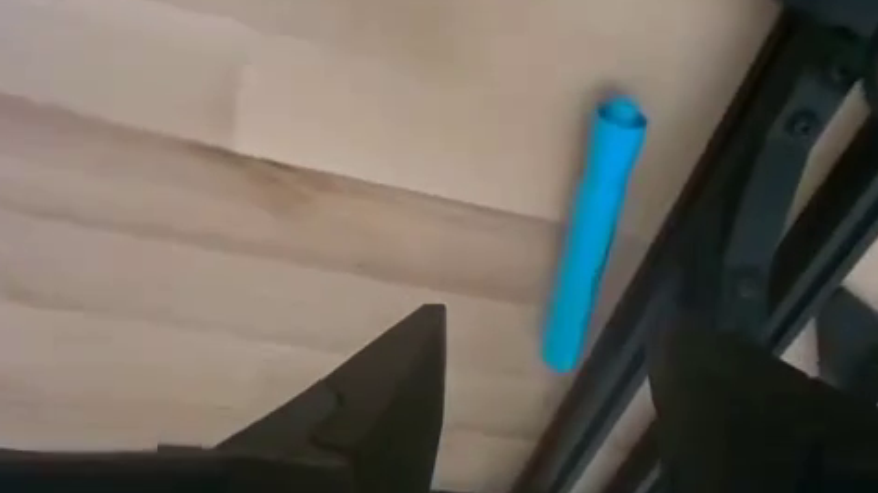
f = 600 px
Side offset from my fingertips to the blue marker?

right 2.3 centimeters

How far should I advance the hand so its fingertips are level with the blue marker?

~11.4 centimeters

